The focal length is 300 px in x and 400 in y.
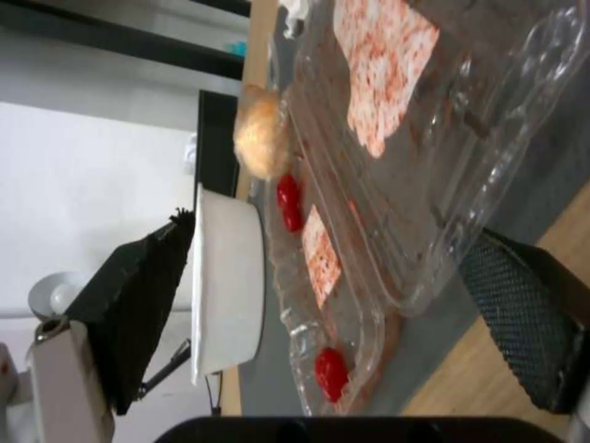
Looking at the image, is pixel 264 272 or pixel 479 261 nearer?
pixel 479 261

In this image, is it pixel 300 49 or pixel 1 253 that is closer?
pixel 300 49

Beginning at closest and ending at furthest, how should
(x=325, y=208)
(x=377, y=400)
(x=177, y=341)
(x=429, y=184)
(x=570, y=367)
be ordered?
(x=570, y=367)
(x=429, y=184)
(x=377, y=400)
(x=325, y=208)
(x=177, y=341)

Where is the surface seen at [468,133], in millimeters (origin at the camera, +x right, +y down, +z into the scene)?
(78, -29, 133)

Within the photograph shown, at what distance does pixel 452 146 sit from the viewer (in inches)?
5.59

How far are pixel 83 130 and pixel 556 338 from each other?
0.847m

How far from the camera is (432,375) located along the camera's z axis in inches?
5.91

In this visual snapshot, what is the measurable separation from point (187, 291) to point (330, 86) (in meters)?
0.909

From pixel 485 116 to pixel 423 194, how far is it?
4.2cm

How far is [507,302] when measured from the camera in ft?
0.285

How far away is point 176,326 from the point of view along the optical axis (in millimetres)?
1056

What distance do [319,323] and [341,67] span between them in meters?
0.158

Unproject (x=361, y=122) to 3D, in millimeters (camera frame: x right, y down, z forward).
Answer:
(47, -52, 212)

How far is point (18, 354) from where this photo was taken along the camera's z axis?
85.2cm

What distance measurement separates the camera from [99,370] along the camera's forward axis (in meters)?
0.075

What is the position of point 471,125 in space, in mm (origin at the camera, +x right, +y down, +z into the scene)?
(79, -31, 133)

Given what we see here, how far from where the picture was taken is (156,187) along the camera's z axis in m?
0.810

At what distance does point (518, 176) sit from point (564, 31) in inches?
1.53

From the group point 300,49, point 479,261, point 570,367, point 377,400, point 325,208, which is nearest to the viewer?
point 570,367

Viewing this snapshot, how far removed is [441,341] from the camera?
14.5 cm

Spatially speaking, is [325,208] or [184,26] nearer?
[325,208]

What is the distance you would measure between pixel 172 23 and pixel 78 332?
1.227 meters

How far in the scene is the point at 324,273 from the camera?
0.814 ft
